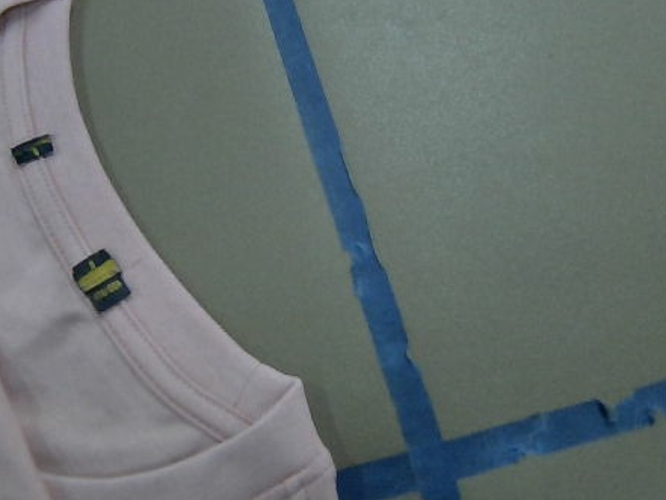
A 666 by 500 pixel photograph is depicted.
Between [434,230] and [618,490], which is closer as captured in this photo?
[618,490]

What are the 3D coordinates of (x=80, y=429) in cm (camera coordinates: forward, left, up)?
(18.7, 6.8, -4.8)

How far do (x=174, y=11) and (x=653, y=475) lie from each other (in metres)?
0.197

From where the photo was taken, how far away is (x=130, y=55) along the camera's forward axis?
8.81 inches

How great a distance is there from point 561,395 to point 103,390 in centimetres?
12.3

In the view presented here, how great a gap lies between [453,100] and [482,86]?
0.034 feet

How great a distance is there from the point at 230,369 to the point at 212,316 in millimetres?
16

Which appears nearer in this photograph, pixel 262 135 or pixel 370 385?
pixel 370 385

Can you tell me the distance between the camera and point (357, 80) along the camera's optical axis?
0.221 meters

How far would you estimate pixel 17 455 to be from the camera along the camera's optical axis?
184 mm

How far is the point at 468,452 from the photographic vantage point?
7.37 inches

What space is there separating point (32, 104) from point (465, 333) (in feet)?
0.498

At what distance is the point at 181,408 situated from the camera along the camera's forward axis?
0.619 ft

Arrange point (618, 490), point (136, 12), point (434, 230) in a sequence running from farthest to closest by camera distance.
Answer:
1. point (136, 12)
2. point (434, 230)
3. point (618, 490)

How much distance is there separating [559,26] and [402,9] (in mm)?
51

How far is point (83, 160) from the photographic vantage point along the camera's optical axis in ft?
0.693

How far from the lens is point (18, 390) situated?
0.190 meters

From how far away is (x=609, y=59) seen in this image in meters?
0.224

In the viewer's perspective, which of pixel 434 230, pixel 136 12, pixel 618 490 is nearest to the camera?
pixel 618 490

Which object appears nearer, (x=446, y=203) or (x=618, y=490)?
(x=618, y=490)

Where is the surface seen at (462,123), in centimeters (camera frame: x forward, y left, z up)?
(21.7, -4.0, 3.9)

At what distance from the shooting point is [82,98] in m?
0.219

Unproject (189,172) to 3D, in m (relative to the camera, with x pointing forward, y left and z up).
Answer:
(0.211, 0.044, 0.024)
